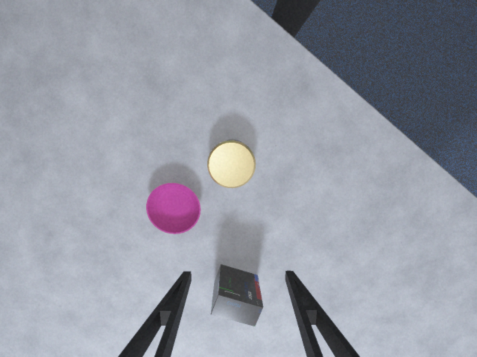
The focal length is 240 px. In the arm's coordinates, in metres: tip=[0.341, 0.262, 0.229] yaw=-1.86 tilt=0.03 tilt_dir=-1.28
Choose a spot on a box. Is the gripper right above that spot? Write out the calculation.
Box: pixel (237, 296)
Where the gripper would land: (233, 174)
Gap right in the picture ≈ 0.004 m
Gap up in the picture ≈ -0.206 m
Picture right, in the arm's axes = (cos(yaw), sin(yaw)) = (cos(-1.86), sin(-1.86)) = (-0.285, -0.958)
Picture up, in the arm's axes = (-sin(yaw), cos(yaw)) = (0.958, -0.285)
Move = gap right * picture right + gap up * picture up = 0.004 * (-0.285, -0.958) + (-0.206) * (0.958, -0.285) = (-0.198, 0.055) m
Target = tip + move = (0.341, 0.262) + (-0.198, 0.055) = (0.143, 0.317) m
Distance to move = sqrt((-0.198)^2 + 0.055^2) = 0.205 m
Lined up (within 0.02 m)? 0.205 >= 0.02, so no
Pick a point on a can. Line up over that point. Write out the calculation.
Can: pixel (231, 163)
Where the gripper would land: (233, 174)
Gap right in the picture ≈ -0.004 m
Gap up in the picture ≈ 0.018 m
Picture right, in the arm's axes = (cos(yaw), sin(yaw)) = (cos(-1.86), sin(-1.86)) = (-0.285, -0.958)
Picture up, in the arm's axes = (-sin(yaw), cos(yaw)) = (0.958, -0.285)
Move = gap right * picture right + gap up * picture up = -0.004 * (-0.285, -0.958) + 0.018 * (0.958, -0.285) = (0.018, -0.001) m
Target = tip + move = (0.341, 0.262) + (0.018, -0.001) = (0.359, 0.261) m
Distance to move = sqrt(0.018^2 + (-0.001)^2) = 0.018 m
Lined up already (within 0.02 m)? 0.018 < 0.02, so yes
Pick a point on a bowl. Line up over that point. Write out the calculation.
Bowl: pixel (173, 208)
Where the gripper would land: (233, 174)
Gap right in the picture ≈ -0.117 m
Gap up in the picture ≈ -0.072 m
Picture right, in the arm's axes = (cos(yaw), sin(yaw)) = (cos(-1.86), sin(-1.86)) = (-0.285, -0.958)
Picture up, in the arm's axes = (-sin(yaw), cos(yaw)) = (0.958, -0.285)
Move = gap right * picture right + gap up * picture up = -0.117 * (-0.285, -0.958) + (-0.072) * (0.958, -0.285) = (-0.036, 0.133) m
Target = tip + move = (0.341, 0.262) + (-0.036, 0.133) = (0.305, 0.395) m
Distance to move = sqrt((-0.036)^2 + 0.133^2) = 0.138 m
Lined up already (within 0.02 m)? 0.138 >= 0.02, so no
